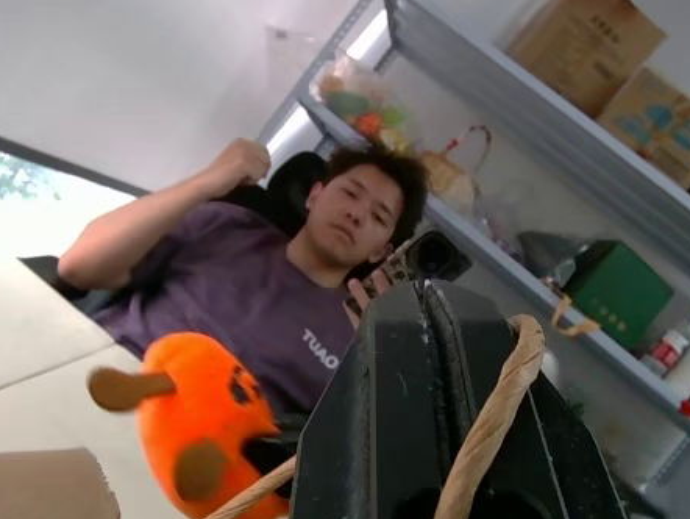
viewer distance to pixel (352, 221):
1.054 metres.
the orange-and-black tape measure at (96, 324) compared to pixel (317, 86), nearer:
Orange-and-black tape measure not found.
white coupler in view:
False.
person position in the image:
(269, 286)
